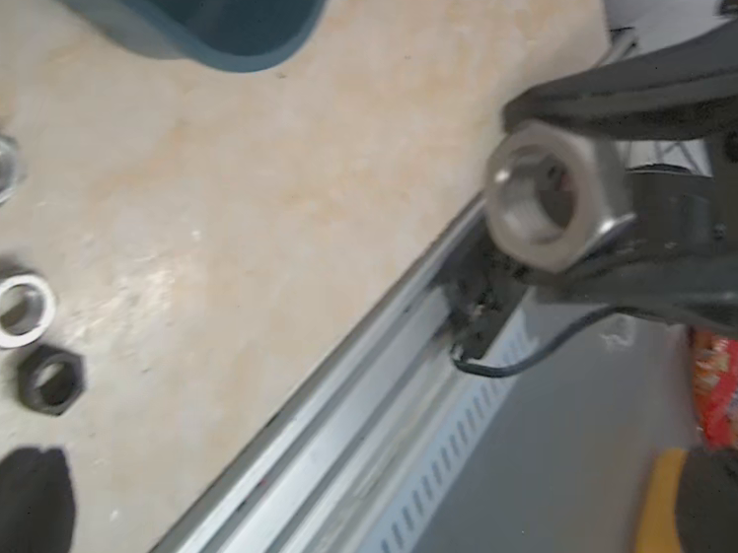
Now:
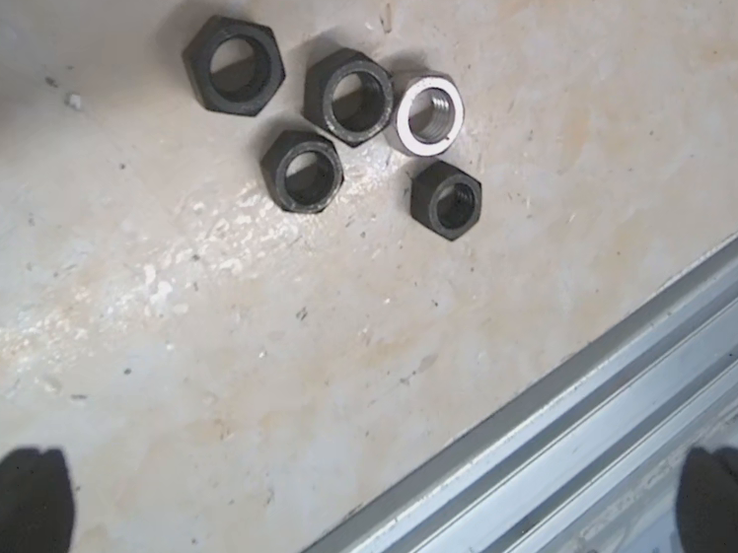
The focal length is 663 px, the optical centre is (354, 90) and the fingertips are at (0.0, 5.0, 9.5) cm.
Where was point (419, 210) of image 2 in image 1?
[24, 396]
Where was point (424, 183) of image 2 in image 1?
[25, 370]
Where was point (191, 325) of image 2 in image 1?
out of view
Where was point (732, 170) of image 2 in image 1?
[327, 285]
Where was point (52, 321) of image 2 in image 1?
out of view
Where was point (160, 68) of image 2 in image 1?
out of view
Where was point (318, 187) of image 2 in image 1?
out of view
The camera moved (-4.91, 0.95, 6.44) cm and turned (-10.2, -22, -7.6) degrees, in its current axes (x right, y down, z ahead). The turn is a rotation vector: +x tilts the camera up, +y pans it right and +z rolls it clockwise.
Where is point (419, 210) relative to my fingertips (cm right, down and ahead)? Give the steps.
Same point in image 1: (24, 396)
Lens distortion: small
Corrected for the turn = (24, 396) rotated by (10.2, 22, 7.6) degrees = (288, 215)
Disparity in x = 288 - 419 = -131 px
Pixels from centre = 288 - 354 = -66 px
Depth = (focal length * move right - pixels from centre * move ahead) / disparity = (663 * (-4.91) - (-66) * 6.44) / (-131) = (-3255.33 - (-425.04)) / (-131) = -2830.29 / (-131) = 21.6 cm
Right of the camera ≈ 2.1 cm
Down from the camera ≈ 3.7 cm
Offset = (right, down, depth) - fingertips = (2.1, 3.7, 21.6) - (0.0, 5.0, 9.5) = (2.1, -1.3, 12.1) cm
Would the fingertips close on that exact spot? no
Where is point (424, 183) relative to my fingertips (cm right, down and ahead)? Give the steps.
Same point in image 1: (25, 370)
Lens distortion: small
Corrected for the turn = (25, 370) rotated by (10.2, 22, 7.6) degrees = (290, 194)
Disparity in x = 290 - 424 = -134 px
Pixels from centre = 290 - 354 = -64 px
Depth = (focal length * move right - pixels from centre * move ahead) / disparity = (663 * (-4.91) - (-64) * 6.44) / (-134) = (-3255.33 - (-412.16)) / (-134) = -2843.17 / (-134) = 21.2 cm
Right of the camera ≈ 2.3 cm
Down from the camera ≈ 2.8 cm
Offset = (right, down, depth) - fingertips = (2.3, 2.8, 21.2) - (0.0, 5.0, 9.5) = (2.3, -2.2, 11.7) cm
Would the fingertips close on that exact spot? no
